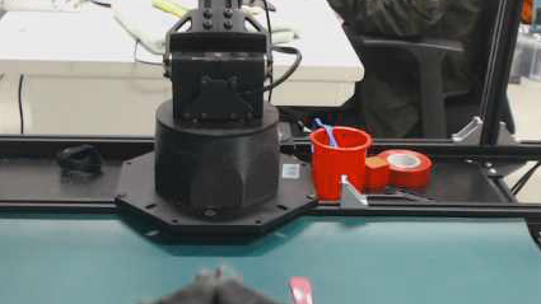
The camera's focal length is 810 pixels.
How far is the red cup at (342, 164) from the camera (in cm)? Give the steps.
True size ≈ 5.4 cm
Edges: (312, 164), (364, 164)
Apparent size = 364 - 312 = 52 px
Depth = focal length * true size / apparent size = 810 * 5.4 / 52 = 84.1 cm
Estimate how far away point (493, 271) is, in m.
0.729
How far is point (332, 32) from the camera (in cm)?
154.5
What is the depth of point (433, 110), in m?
1.734
